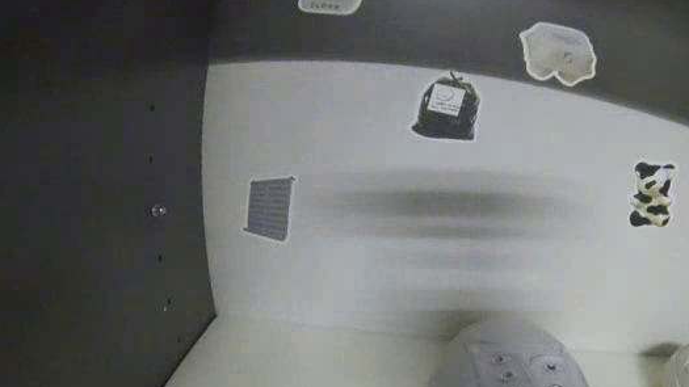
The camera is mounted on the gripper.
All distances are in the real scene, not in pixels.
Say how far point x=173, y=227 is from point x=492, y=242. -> 0.203 metres.
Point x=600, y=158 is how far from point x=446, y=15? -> 0.138 metres.
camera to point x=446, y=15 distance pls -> 0.226 metres.
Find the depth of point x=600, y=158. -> 0.228 metres.
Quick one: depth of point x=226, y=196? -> 0.283 metres.
